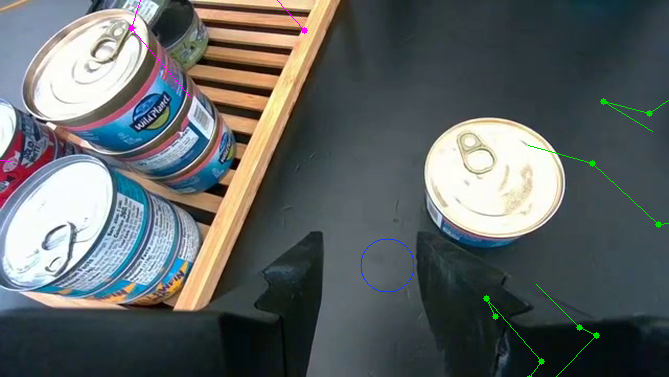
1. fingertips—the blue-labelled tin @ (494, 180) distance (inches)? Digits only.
5.4
